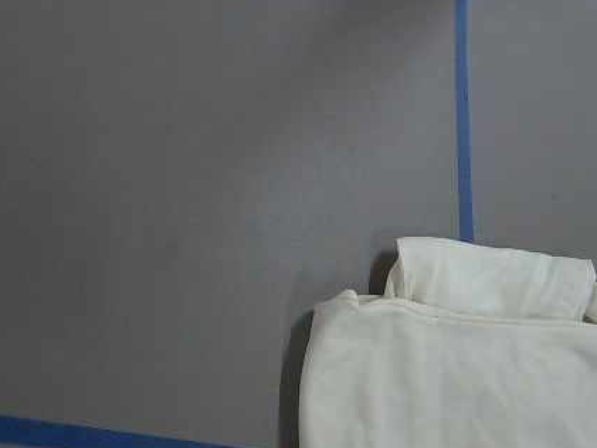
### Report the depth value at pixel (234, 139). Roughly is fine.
35 centimetres, roughly.

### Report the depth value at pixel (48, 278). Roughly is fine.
28 centimetres, roughly.

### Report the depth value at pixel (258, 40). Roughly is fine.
37 centimetres, roughly.

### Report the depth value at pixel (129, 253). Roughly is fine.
30 centimetres, roughly.

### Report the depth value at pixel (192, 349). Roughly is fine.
30 centimetres, roughly.

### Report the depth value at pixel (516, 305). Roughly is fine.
39 centimetres, roughly.

